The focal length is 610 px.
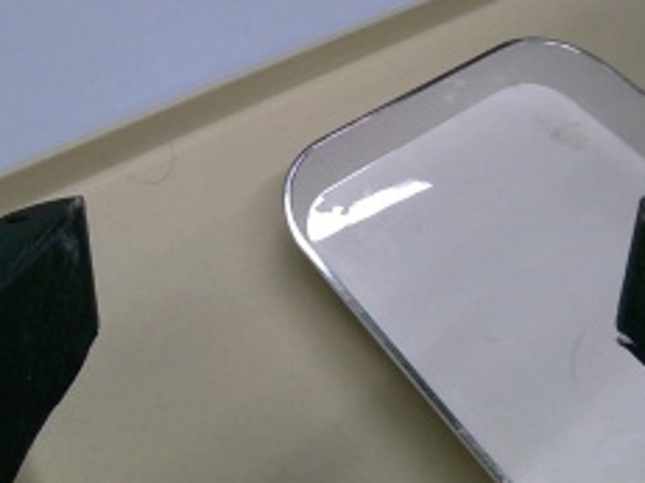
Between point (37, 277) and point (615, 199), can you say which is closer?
point (37, 277)

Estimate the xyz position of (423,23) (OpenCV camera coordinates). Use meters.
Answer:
(0.043, -0.094, 0.259)

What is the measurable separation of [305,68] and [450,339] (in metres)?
0.117

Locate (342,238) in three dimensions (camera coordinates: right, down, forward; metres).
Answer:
(0.006, -0.001, 0.202)

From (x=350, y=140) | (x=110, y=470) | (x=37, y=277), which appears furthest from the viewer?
(x=350, y=140)

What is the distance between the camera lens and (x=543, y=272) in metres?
0.205

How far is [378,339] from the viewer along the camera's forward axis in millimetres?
178

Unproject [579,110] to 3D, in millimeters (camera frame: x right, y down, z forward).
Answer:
(106, -54, 249)

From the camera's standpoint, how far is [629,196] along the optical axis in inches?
8.96

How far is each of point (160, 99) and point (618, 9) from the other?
0.222m

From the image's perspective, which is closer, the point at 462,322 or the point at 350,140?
the point at 462,322

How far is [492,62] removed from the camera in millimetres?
247

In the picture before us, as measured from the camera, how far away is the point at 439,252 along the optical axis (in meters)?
0.204

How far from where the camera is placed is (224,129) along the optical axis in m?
0.220

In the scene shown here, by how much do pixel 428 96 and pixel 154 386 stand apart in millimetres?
146

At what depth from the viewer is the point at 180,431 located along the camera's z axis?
0.163 m

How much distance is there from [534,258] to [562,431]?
0.190ft

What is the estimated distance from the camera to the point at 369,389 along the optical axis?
0.176 metres

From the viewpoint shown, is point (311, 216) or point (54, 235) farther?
point (311, 216)

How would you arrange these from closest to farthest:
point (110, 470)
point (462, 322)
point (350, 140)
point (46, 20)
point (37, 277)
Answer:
point (37, 277), point (110, 470), point (462, 322), point (350, 140), point (46, 20)

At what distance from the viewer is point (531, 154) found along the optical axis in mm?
232

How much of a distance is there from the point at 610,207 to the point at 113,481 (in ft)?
0.618

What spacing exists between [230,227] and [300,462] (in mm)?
77
